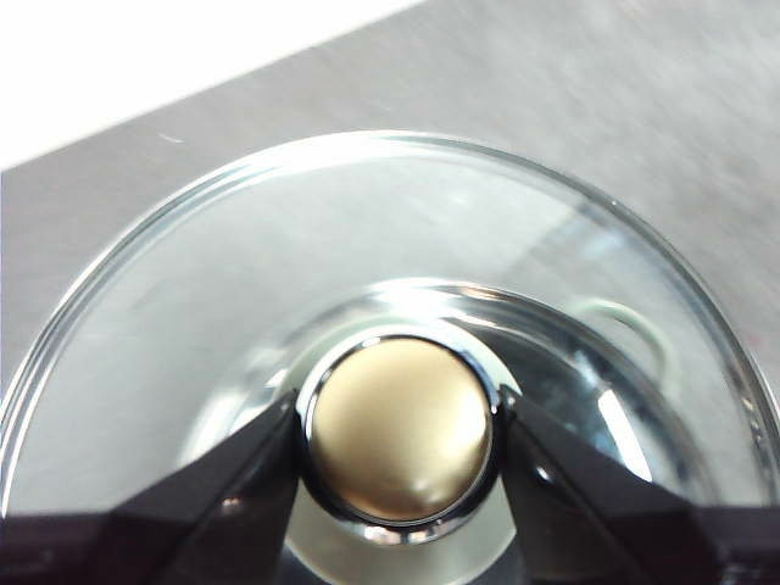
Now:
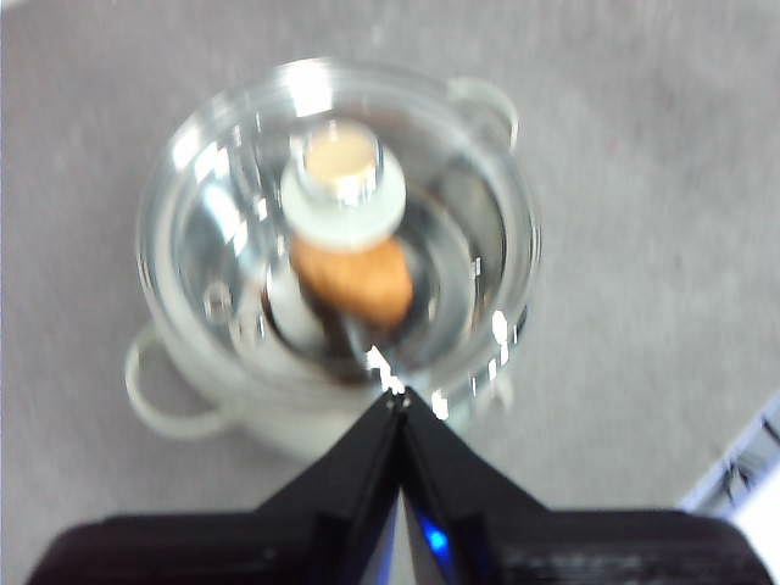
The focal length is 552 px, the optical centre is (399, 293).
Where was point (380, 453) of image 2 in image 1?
on the gripper
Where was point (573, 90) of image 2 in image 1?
[706, 269]
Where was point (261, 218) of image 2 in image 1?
hidden
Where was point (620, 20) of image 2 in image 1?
[753, 185]
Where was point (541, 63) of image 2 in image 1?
[664, 234]
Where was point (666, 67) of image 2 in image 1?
out of view
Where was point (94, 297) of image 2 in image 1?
hidden
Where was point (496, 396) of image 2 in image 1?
out of view
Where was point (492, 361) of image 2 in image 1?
out of view
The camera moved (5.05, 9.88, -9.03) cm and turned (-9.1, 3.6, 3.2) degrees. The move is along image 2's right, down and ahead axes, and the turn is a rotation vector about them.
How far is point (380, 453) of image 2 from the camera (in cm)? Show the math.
Same point in image 1: it moves with the camera, so can't triangulate
Estimated depth ~ 9.8 cm
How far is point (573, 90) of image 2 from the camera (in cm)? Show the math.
Same point in image 1: (706, 269)
Lens distortion: small
Without the rotation = (706, 269) rotated by (9.1, -3.6, -3.2) degrees = (664, 166)
Shift in x = 664 - 573 = 91 px
Pixels from centre = 664 - 399 = 265 px
Depth = (focal length * move right - pixels from centre * move ahead) / shift = (552 * 5.05 - 265 * (-9.03)) / 91 = (2787.6 - (-2392.95)) / 91 = 5180.55 / 91 = 56.9 cm
